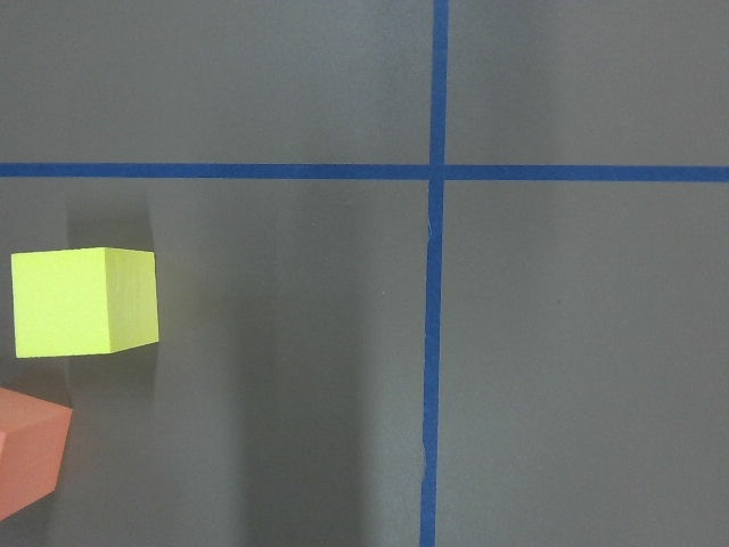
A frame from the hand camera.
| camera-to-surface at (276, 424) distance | 363 millimeters |
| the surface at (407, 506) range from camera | 355 millimeters |
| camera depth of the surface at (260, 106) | 364 millimeters |
